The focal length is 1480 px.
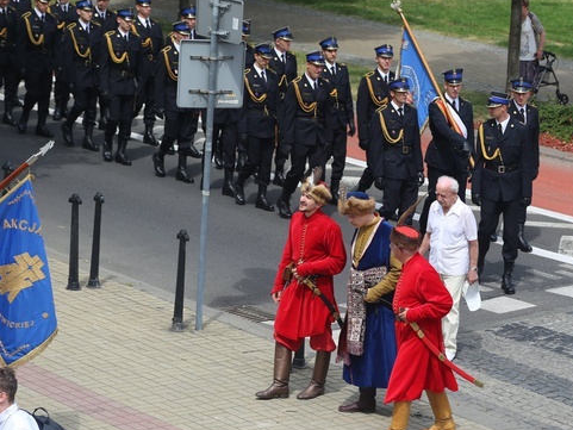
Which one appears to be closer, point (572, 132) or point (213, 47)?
point (213, 47)

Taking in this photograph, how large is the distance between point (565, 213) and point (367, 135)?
9.93 feet

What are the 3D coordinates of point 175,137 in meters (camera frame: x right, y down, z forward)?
(-1.53, -1.07, 20.43)

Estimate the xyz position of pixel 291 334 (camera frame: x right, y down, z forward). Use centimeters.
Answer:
(4, 103, 1270)

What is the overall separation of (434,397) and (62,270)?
590cm

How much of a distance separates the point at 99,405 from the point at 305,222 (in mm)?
2345

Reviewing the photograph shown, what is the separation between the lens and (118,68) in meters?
20.8

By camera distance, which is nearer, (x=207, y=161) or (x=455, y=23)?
(x=207, y=161)

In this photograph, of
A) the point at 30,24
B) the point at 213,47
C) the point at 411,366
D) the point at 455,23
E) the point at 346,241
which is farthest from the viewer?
the point at 455,23

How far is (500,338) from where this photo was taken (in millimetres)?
14695

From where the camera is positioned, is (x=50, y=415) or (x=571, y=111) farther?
(x=571, y=111)

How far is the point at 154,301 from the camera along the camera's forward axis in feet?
51.3

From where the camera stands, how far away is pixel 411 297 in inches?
458

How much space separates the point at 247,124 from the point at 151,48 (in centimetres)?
284

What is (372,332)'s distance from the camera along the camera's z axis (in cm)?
1236

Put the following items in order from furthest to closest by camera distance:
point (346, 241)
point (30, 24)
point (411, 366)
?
point (30, 24)
point (346, 241)
point (411, 366)

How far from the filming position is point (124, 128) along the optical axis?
21.1 metres

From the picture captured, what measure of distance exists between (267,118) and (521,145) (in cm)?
416

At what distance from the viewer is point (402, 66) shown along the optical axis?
61.6ft

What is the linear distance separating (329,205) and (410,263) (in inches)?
323

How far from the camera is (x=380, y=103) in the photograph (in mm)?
19073

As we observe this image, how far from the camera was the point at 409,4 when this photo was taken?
3618 cm

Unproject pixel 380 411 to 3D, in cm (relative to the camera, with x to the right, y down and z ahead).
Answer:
(82, 170, 1276)
